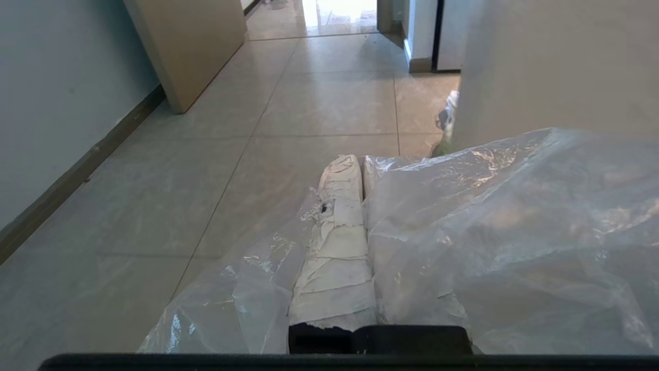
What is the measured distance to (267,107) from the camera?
5.213ft

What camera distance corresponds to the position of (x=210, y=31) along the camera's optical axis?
1868mm

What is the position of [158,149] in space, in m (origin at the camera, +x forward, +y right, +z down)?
(1.403, -0.723, -0.154)

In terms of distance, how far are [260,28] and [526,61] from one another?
2.62 m

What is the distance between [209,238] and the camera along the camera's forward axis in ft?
3.29

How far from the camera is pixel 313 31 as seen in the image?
2.37 meters

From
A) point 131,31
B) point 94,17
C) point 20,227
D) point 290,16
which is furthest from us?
point 290,16

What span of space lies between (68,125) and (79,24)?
0.40 m

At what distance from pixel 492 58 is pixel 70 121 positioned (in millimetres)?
1449

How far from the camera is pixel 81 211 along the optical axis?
3.773 ft

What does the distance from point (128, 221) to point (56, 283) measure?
0.816 feet

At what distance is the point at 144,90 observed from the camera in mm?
1647

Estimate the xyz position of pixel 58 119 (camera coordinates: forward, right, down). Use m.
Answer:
(1.195, -0.982, -0.241)

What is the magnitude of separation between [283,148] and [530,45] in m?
1.10

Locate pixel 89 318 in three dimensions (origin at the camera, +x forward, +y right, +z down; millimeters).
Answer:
(838, -609, 335)

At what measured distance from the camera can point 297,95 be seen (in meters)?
1.65

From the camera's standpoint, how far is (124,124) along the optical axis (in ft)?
4.92

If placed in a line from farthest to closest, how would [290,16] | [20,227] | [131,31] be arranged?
[290,16] → [131,31] → [20,227]

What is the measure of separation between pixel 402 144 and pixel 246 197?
60.6 cm

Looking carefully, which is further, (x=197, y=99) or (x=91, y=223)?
(x=197, y=99)

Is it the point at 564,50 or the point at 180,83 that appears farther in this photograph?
the point at 180,83

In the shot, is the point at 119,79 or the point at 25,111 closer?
the point at 25,111

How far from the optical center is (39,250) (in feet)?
3.39
